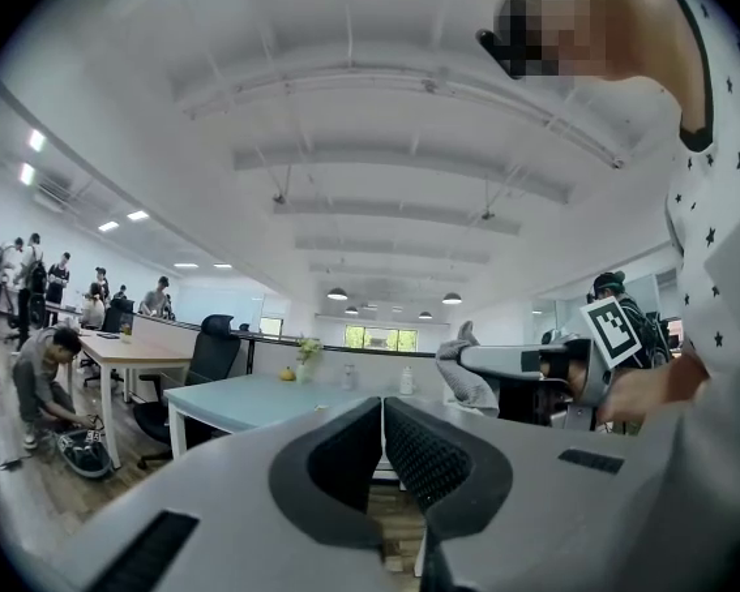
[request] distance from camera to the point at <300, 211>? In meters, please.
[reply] 3.860 m
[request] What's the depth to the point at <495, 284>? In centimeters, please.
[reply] 469.7 cm
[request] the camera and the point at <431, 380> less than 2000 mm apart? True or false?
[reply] true
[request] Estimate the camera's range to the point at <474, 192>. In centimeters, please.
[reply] 299.6 cm
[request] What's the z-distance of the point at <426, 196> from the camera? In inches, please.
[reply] 132.6 in
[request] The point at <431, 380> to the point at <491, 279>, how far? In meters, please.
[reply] 4.767 m
